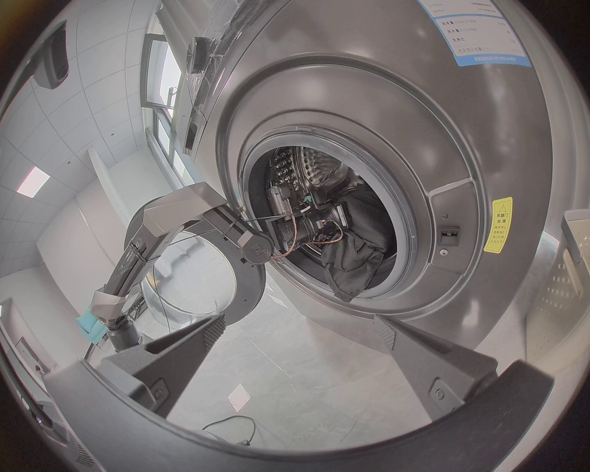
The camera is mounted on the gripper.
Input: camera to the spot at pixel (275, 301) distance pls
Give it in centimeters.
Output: 83.3 centimeters
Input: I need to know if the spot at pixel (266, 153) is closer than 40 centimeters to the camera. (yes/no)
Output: Yes
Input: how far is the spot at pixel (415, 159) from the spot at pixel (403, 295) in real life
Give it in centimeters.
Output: 18.9 centimeters
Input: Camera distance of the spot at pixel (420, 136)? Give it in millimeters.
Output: 88 millimeters
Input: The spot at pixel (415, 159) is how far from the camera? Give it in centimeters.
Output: 10.2 centimeters
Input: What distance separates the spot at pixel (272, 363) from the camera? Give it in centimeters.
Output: 52.5 centimeters
